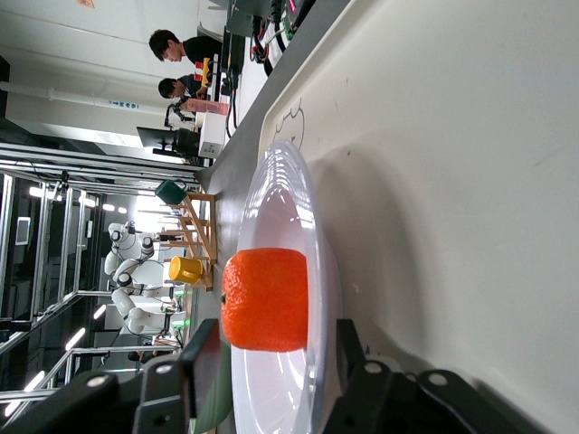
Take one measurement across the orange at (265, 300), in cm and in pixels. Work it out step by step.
Real span: about 5.8 cm
Edge pixels: (265, 248), (265, 350)
Span in the image = 350 - 248 = 102 px
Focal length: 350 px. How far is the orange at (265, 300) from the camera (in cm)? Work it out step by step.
Distance from the camera = focal length * real span / span in the image = 350 * 5.8 / 102 = 19.9 cm
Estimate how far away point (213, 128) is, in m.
1.112
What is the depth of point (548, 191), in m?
0.091
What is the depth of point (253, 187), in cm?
28.4
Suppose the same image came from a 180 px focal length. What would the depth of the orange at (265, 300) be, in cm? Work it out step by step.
Distance from the camera = focal length * real span / span in the image = 180 * 5.8 / 102 = 10.2 cm
